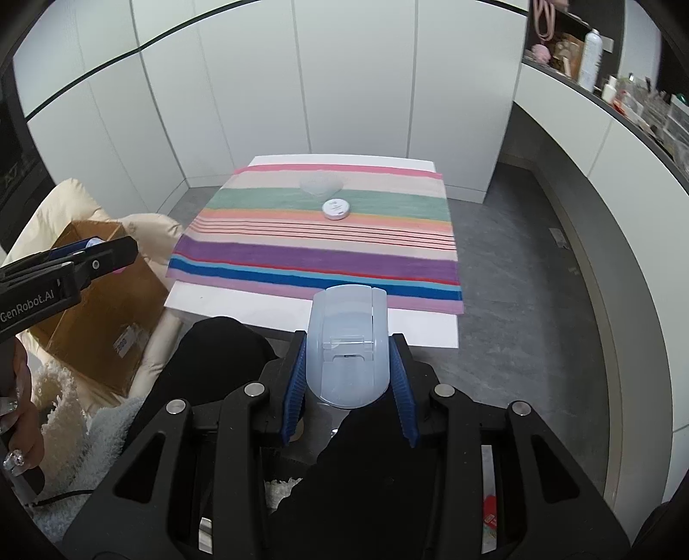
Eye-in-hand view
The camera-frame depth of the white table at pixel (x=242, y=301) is 44.2cm.
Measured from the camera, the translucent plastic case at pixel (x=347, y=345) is 11.2cm away.
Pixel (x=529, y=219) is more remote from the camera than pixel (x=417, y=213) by 62.7cm.
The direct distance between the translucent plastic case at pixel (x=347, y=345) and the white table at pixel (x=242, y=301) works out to 37.8cm.
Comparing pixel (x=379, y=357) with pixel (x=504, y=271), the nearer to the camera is pixel (x=379, y=357).
